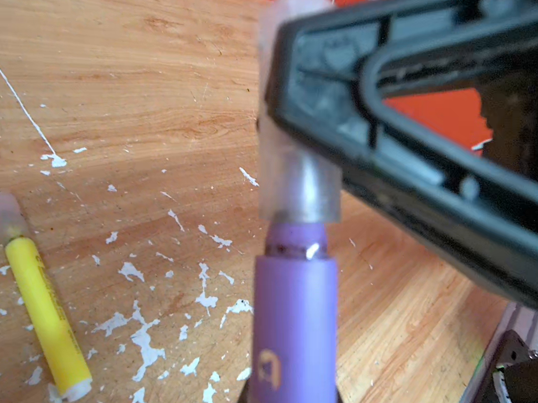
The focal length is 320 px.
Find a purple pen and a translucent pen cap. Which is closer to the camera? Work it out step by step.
Purple pen: pixel (294, 343), depth ~ 5.1 cm
Translucent pen cap: pixel (9, 222), depth ~ 20.7 cm
Depths: 5.1 < 20.7
Answer: purple pen
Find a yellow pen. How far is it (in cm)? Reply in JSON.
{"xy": [67, 362], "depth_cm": 18.1}
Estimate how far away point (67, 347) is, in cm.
18.5
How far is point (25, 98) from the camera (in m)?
0.277
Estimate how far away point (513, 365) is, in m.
0.352
